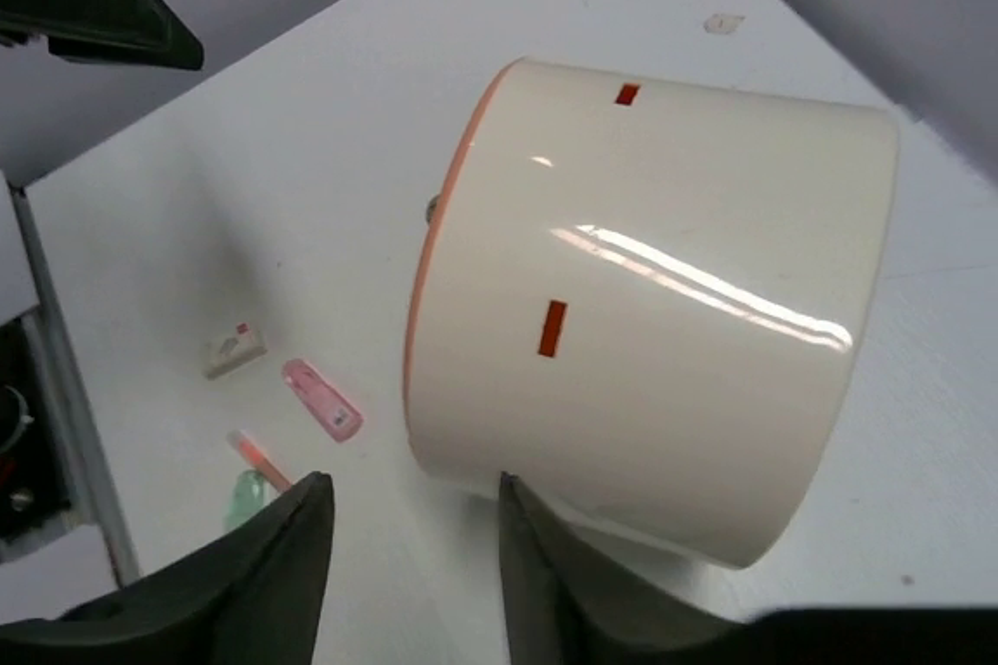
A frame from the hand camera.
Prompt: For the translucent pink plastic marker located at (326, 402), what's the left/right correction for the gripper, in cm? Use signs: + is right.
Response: -9.0

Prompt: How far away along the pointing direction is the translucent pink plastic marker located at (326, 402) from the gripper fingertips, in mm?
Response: 268

